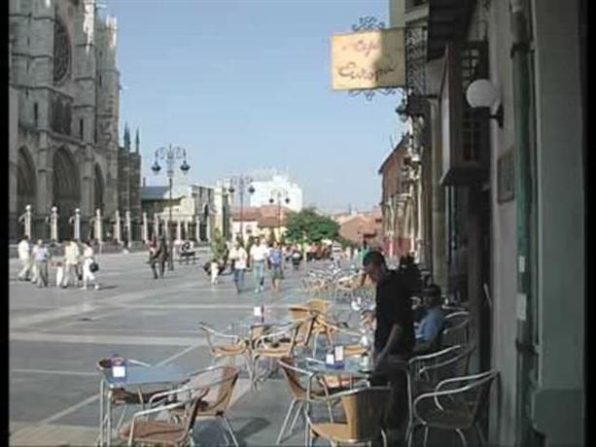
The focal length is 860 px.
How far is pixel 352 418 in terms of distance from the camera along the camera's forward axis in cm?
539

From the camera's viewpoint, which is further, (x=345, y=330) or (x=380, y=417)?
(x=345, y=330)

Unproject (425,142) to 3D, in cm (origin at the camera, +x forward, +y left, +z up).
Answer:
(1903, -283, 181)

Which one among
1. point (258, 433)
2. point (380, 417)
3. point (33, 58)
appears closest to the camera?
point (33, 58)

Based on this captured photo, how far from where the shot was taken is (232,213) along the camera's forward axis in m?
44.1

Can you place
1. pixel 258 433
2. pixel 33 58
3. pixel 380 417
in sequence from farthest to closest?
pixel 258 433 → pixel 380 417 → pixel 33 58

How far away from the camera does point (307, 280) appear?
24.9 m

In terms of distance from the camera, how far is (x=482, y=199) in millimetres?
8781

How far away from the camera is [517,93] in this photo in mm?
4980

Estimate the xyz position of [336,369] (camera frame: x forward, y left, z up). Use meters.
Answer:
(6.57, -0.30, -1.12)

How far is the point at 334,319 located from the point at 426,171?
823 cm

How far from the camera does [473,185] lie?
332 inches

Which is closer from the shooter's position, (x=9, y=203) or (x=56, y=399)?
(x=9, y=203)

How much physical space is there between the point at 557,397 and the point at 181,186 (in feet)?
42.6

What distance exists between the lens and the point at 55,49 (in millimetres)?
5160

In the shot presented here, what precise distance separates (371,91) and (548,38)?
19.0 ft

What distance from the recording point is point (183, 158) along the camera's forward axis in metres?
5.78

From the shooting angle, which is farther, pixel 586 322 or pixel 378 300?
pixel 378 300

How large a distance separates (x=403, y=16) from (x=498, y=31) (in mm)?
9085

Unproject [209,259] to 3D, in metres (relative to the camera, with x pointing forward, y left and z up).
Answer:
(34.28, 3.55, -1.46)

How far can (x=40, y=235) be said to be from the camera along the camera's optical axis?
359cm

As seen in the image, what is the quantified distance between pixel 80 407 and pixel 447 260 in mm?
9945

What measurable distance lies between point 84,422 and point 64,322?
23.0 ft
